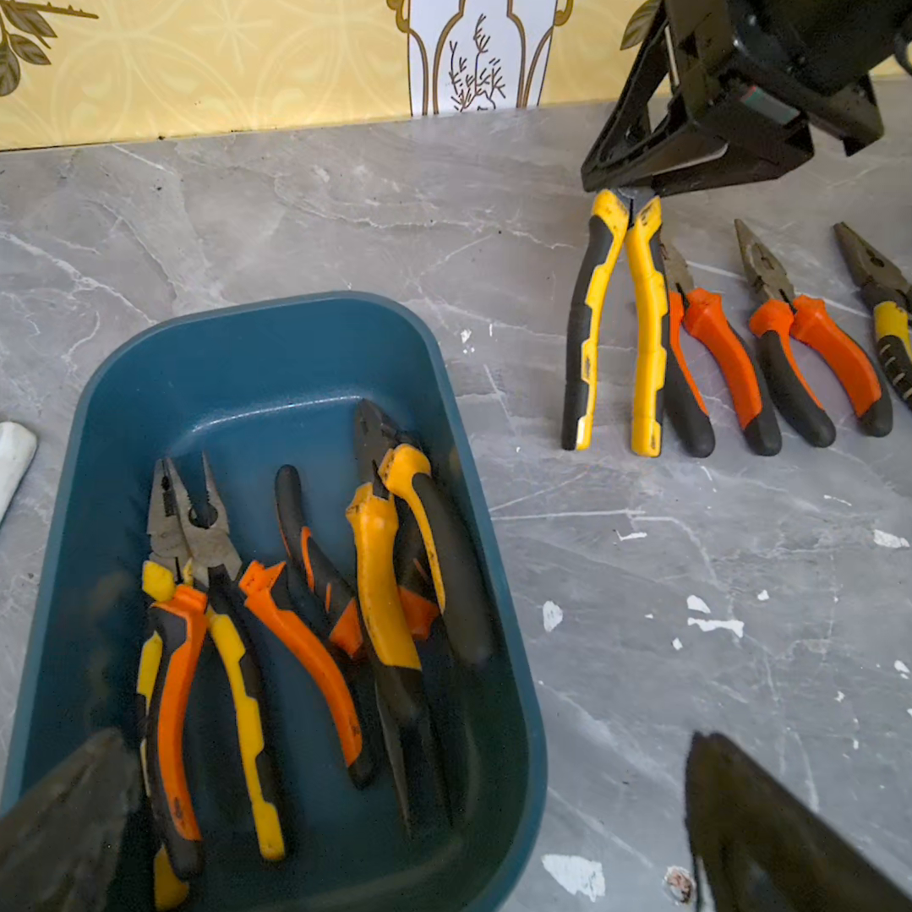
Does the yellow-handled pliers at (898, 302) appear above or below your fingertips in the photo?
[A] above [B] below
[A] above

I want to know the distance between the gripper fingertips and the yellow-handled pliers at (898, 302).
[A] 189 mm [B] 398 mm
[B] 398 mm

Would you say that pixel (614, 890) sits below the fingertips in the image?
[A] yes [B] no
[A] yes

